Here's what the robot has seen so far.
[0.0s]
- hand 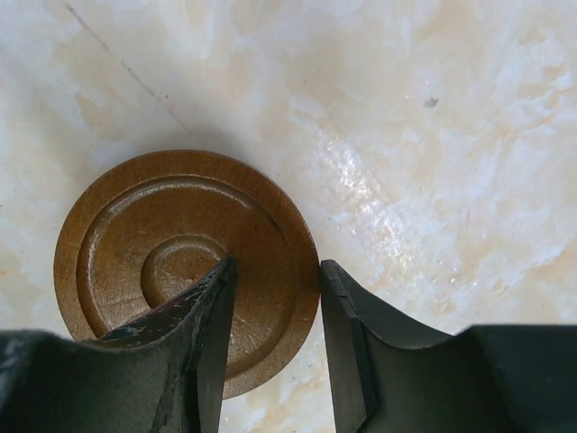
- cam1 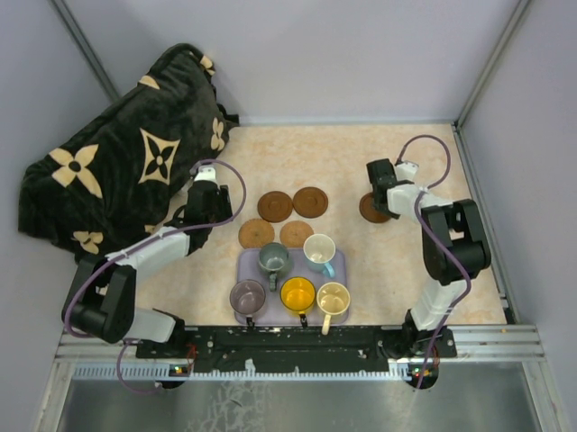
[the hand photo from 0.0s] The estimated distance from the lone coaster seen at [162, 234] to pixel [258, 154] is 2.1 inches.
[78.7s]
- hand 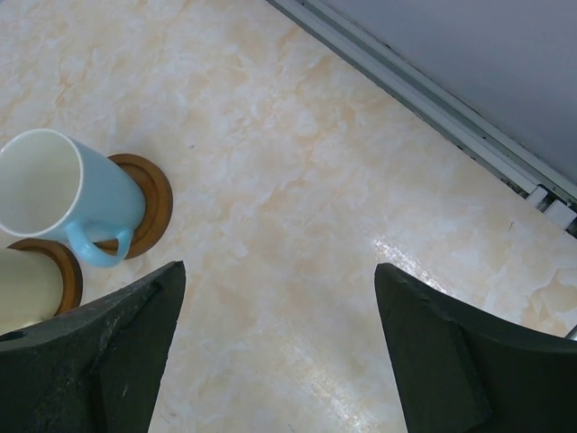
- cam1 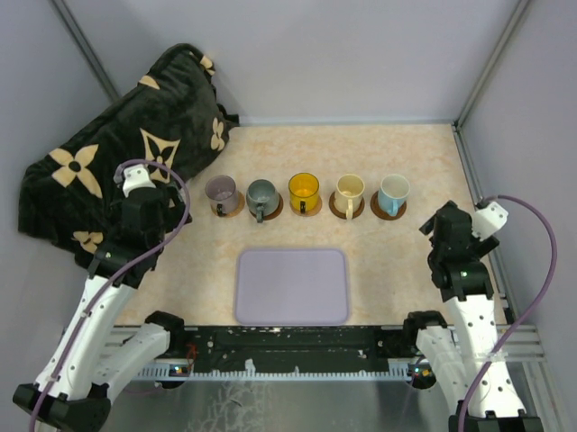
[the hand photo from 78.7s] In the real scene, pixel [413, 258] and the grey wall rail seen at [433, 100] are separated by 6.0 inches, point to point.
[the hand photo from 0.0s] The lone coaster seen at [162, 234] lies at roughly 5.6 inches from the camera.
